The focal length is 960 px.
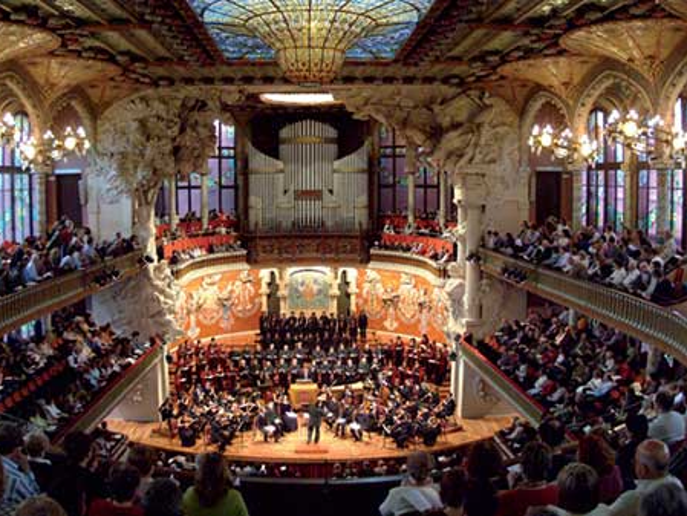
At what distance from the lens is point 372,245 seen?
3855 cm

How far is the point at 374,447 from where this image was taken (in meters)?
24.9

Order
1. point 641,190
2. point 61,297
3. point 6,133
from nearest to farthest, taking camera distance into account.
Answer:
point 6,133, point 61,297, point 641,190

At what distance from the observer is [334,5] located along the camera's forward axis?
17.5 metres

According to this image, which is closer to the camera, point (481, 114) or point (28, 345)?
point (28, 345)

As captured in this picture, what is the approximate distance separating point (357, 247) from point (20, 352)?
1999 centimetres

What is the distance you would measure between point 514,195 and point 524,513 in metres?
26.8

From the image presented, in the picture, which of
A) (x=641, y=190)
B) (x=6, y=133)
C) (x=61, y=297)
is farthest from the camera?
(x=641, y=190)

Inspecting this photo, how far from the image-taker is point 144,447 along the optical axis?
6.72 meters

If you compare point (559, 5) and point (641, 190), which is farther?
point (641, 190)

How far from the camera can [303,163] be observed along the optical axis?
128 ft

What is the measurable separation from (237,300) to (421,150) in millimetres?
9618

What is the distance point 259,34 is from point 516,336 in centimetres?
1224

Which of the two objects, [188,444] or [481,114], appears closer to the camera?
[188,444]

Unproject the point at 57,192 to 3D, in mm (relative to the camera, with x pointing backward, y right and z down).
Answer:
(-34243, -10281, -2365)

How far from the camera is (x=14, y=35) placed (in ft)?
67.5

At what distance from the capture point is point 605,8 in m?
19.0

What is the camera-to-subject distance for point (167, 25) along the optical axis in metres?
20.9

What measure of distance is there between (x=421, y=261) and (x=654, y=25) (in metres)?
16.7

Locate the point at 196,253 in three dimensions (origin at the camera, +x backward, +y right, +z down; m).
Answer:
(-35.73, -5.48, -0.17)

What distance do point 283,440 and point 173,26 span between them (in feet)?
37.1

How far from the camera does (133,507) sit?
5.55 metres

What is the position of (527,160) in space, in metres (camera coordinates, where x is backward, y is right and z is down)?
(-32.26, 6.12, -3.27)
